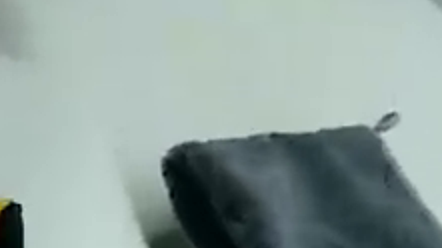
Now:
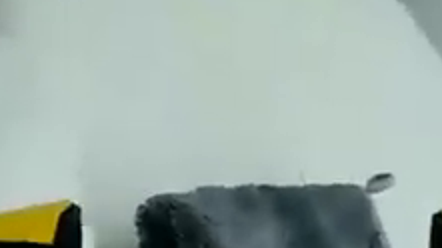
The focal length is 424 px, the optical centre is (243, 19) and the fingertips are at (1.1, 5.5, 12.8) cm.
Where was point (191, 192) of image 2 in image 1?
[206, 143]
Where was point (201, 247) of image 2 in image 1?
[220, 186]
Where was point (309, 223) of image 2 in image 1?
[324, 163]
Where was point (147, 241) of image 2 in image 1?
[173, 186]
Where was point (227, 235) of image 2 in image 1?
[243, 175]
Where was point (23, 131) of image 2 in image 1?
[57, 126]
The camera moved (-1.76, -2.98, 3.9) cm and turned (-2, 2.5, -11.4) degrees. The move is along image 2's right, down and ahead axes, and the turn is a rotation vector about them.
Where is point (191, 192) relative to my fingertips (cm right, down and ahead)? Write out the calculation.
Match in image 1: (206, 143)
Lens distortion: too large to triangulate
Estimated depth ≈ 20.7 cm
Right of the camera ≈ -2.7 cm
Down from the camera ≈ 9.0 cm
Offset = (right, down, depth) - fingertips = (-2.7, 9.0, 20.7) - (1.1, 5.5, 12.8) = (-3.8, 3.5, 7.9) cm
Is that point where the fingertips would close? no
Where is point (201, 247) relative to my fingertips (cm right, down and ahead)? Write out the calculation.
Match in image 1: (220, 186)
Lens distortion: too large to triangulate
Estimated depth ≈ 16.1 cm
Right of the camera ≈ -1.8 cm
Down from the camera ≈ 9.7 cm
Offset = (right, down, depth) - fingertips = (-1.8, 9.7, 16.1) - (1.1, 5.5, 12.8) = (-2.9, 4.2, 3.3) cm
Is that point where the fingertips would close? no
